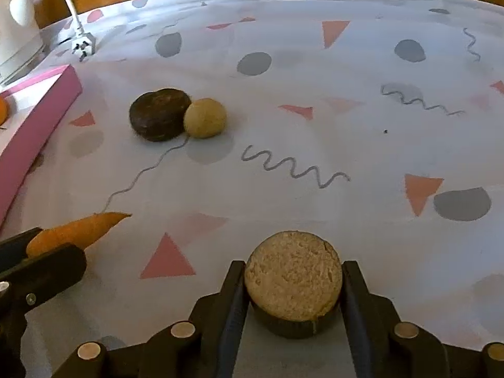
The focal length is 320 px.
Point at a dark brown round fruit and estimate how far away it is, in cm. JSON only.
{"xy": [158, 114], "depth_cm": 18.9}
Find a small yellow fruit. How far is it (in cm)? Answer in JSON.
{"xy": [206, 114], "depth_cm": 19.0}
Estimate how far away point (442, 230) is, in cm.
14.3
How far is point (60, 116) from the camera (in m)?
0.22
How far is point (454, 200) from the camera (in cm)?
15.4
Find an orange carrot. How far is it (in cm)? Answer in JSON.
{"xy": [86, 230], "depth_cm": 12.4}
